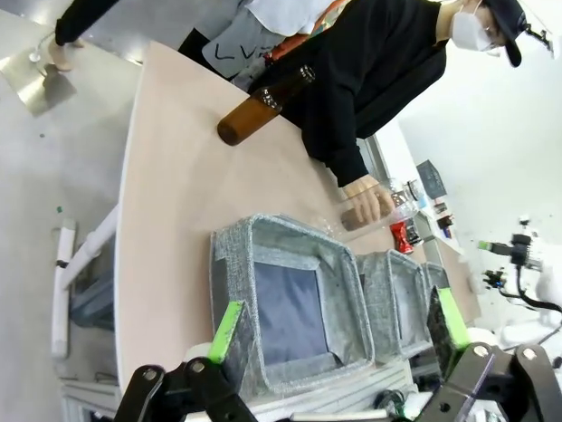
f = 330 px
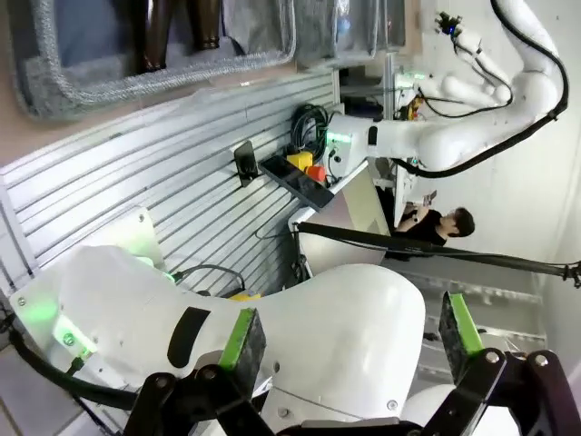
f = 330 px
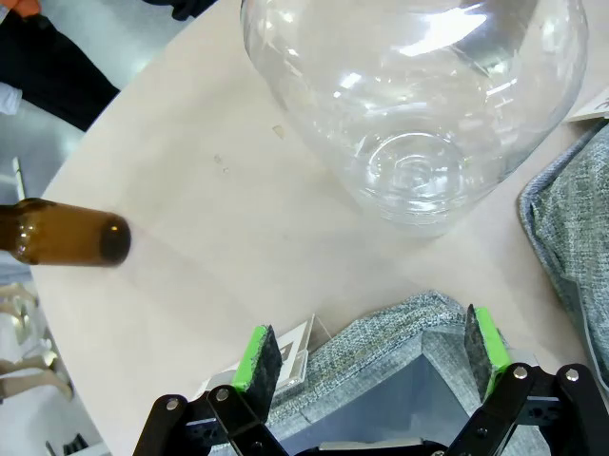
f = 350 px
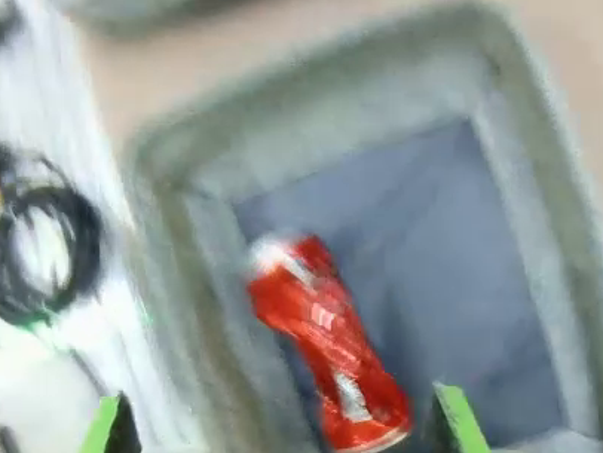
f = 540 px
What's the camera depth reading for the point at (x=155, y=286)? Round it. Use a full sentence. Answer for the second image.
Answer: The point at (x=155, y=286) has a depth from the camera of 33 cm.
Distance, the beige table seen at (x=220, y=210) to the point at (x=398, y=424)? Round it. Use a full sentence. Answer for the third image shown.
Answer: The estimated distance from the point at (x=398, y=424) to the beige table seen at (x=220, y=210) is 22 cm.
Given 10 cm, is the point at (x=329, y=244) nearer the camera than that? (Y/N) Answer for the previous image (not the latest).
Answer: N
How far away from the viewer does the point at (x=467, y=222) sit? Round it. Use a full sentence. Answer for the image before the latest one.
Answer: Relative to the camera, the point at (x=467, y=222) sits at a depth of 22 cm.
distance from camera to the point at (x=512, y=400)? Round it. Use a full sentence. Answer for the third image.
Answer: As far as I can tell, the point at (x=512, y=400) is 7 cm from the camera.
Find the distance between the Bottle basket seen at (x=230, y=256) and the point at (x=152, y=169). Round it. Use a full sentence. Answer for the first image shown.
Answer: The distance from the Bottle basket seen at (x=230, y=256) to the point at (x=152, y=169) is 16 cm.
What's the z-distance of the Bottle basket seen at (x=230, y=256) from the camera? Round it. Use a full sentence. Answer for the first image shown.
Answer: From where the picture was taken, the Bottle basket seen at (x=230, y=256) is about 41 cm away.
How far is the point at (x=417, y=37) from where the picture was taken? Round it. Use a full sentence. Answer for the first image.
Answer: The camera depth at the point at (x=417, y=37) is 72 cm.
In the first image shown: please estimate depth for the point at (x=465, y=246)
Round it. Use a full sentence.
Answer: The range from the camera to the point at (x=465, y=246) is 301 cm.
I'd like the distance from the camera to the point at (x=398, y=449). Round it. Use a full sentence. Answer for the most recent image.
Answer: The point at (x=398, y=449) appears at a camera distance of 31 cm.
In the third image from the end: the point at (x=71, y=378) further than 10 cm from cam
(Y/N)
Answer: Y
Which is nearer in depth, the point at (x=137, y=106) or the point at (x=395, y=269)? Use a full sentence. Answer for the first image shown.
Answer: Of the point at (x=137, y=106) and the point at (x=395, y=269), the lower depth value goes to the point at (x=137, y=106).
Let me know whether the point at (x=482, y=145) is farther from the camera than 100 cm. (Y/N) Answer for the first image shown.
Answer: Y
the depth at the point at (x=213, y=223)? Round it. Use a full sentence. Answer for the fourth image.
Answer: The point at (x=213, y=223) appears at a camera distance of 34 cm.
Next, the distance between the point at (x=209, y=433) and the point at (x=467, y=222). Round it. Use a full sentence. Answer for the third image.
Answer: The point at (x=209, y=433) and the point at (x=467, y=222) are 21 cm apart.
